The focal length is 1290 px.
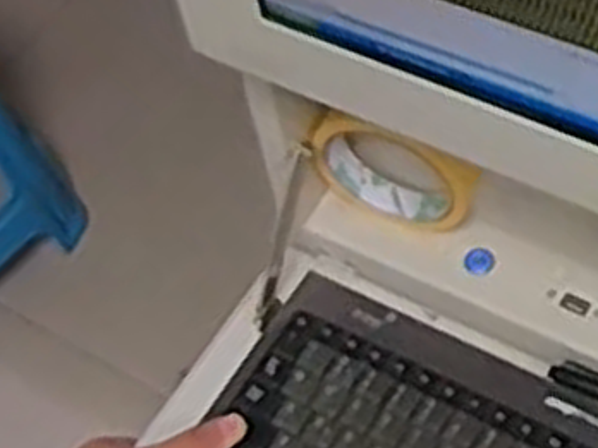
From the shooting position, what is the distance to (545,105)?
506mm

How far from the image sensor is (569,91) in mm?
493

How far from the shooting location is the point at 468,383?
727 millimetres

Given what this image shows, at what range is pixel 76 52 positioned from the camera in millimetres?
2215

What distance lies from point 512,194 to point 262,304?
161 millimetres

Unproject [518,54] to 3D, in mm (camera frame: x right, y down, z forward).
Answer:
(85, -66, 496)

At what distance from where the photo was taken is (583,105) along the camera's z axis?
49.4 centimetres

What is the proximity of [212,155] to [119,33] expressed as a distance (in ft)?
1.068

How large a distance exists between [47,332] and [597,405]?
4.221 ft

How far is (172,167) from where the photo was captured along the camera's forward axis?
2.012m

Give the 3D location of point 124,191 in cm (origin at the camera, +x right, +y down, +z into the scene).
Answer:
(-27.0, -5.2, 203.0)

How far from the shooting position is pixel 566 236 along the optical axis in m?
0.724

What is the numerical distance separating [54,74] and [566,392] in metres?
1.637

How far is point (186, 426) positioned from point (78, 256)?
4.043 feet

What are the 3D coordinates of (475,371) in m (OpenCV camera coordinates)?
(0.101, 0.084, 0.733)

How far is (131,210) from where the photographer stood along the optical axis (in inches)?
78.50

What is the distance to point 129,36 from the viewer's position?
7.143 ft
